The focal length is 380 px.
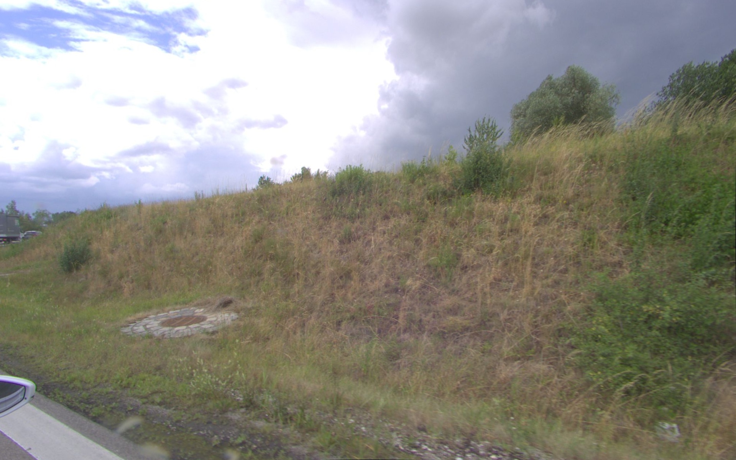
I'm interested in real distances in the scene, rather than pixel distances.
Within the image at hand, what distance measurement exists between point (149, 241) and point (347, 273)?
10339mm

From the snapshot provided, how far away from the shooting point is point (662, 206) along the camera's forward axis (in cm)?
634

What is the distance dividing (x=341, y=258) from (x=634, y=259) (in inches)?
217

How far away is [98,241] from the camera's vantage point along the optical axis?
16.1 metres

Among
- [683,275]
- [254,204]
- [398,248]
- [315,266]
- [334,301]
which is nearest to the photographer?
[683,275]

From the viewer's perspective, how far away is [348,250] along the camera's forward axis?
863cm

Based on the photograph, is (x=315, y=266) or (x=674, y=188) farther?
(x=315, y=266)

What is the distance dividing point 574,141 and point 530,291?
16.7ft

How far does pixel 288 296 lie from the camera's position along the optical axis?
788 centimetres

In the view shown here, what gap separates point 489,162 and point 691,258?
455cm

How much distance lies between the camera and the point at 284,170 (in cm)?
1395

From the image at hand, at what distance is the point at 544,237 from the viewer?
272 inches

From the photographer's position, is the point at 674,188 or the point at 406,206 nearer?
the point at 674,188

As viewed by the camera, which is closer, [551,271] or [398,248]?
[551,271]

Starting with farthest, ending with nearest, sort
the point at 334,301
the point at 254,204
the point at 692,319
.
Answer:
the point at 254,204 > the point at 334,301 > the point at 692,319

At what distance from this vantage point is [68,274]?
46.7ft

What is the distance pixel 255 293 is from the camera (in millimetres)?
8256

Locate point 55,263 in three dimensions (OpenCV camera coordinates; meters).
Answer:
(-13.65, 1.11, 16.39)

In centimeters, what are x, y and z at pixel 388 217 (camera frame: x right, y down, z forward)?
(51, -48, 951)

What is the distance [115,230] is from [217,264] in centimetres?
1016

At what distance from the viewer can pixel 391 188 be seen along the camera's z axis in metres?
10.6

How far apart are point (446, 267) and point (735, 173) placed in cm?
535

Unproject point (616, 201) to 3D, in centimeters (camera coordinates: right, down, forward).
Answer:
(461, -64, 698)
